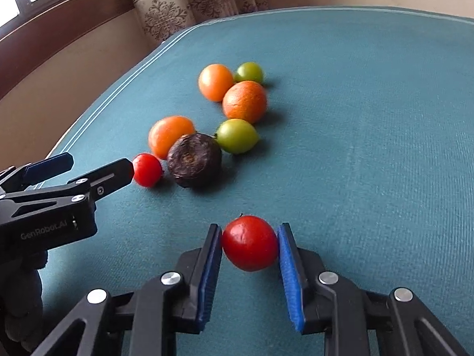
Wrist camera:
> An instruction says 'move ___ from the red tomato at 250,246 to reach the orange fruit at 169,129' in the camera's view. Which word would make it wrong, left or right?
right
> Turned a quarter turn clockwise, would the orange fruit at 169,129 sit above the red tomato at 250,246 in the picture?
yes
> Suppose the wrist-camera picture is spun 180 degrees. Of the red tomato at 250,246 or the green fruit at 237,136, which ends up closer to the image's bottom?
the green fruit
